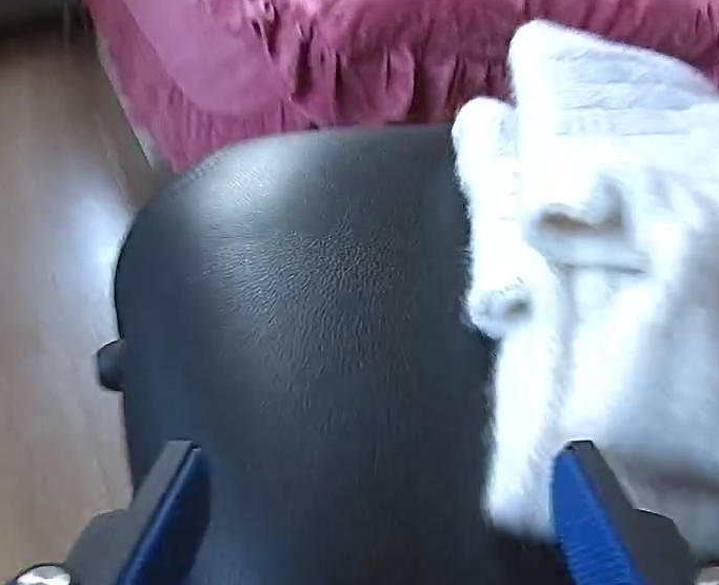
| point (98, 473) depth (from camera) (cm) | 74.4 |
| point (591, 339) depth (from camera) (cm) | 14.7 |
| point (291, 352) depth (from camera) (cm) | 21.3 |
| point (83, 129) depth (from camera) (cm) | 145.1 |
